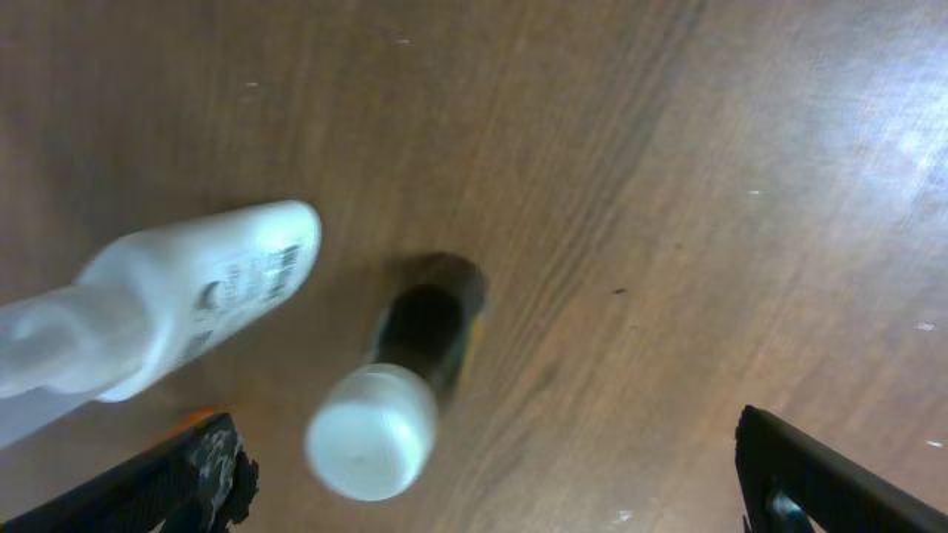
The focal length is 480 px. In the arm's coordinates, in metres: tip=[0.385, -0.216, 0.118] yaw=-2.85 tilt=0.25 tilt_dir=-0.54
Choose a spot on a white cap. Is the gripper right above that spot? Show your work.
White cap: at (374, 427)
Spot straight below the gripper: (519, 276)
Offset right in the picture ≈ -0.026 m
Offset up in the picture ≈ -0.009 m
Picture right, in the arm's axes = (cos(yaw), sin(yaw)) = (cos(-2.85), sin(-2.85)) = (-0.958, -0.287)
Picture up, in the arm's axes = (-sin(yaw), cos(yaw)) = (0.287, -0.958)
Move = offset right × picture right + offset up × picture up = -0.026 × (-0.958, -0.287) + (-0.009) × (0.287, -0.958) = (0.022, 0.016) m
Target = tip + move = (0.385, -0.216) + (0.022, 0.016) = (0.407, -0.200) m
Length of the move = √(0.022² + 0.016²) = 0.027 m
Lined up (within 0.02 m)? 0.027 ≥ 0.02, so no
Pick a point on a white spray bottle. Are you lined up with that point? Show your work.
White spray bottle: at (185, 280)
Spot straight below the gripper: (519, 276)
Offset right in the picture ≈ -0.092 m
Offset up in the picture ≈ 0.018 m
Picture right, in the arm's axes = (cos(yaw), sin(yaw)) = (cos(-2.85), sin(-2.85)) = (-0.958, -0.287)
Picture up, in the arm's axes = (-sin(yaw), cos(yaw)) = (0.287, -0.958)
Move = offset right × picture right + offset up × picture up = -0.092 × (-0.958, -0.287) + 0.018 × (0.287, -0.958) = (0.093, 0.009) m
Target = tip + move = (0.385, -0.216) + (0.093, 0.009) = (0.478, -0.207) m
Length of the move = √(0.093² + 0.009²) = 0.093 m
Lined up (within 0.02 m)? 0.093 ≥ 0.02, so no
